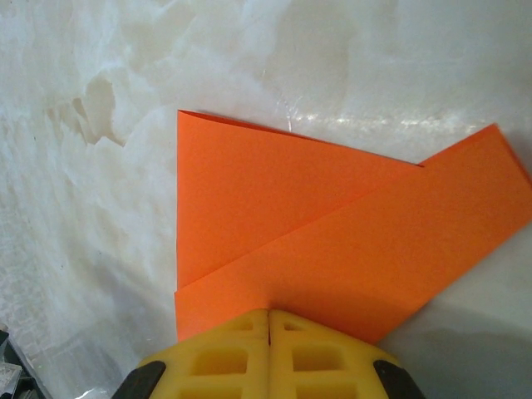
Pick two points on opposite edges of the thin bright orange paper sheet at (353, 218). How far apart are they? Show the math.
Real size ≈ 4.2 cm
Endpoints: (351, 335), (355, 149)
Size in the image = √((355 - 351)² + (335 - 149)²) = 186 px
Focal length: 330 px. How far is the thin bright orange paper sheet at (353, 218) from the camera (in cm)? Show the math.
Depth = focal length × real size / size in the image = 330 × 4.2 / 186 = 7.5 cm
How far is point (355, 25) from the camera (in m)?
0.062
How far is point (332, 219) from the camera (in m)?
0.071
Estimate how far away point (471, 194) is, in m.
0.054
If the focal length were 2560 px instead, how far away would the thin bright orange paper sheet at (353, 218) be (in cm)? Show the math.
Depth = focal length × real size / size in the image = 2560 × 4.2 / 186 = 57.8 cm
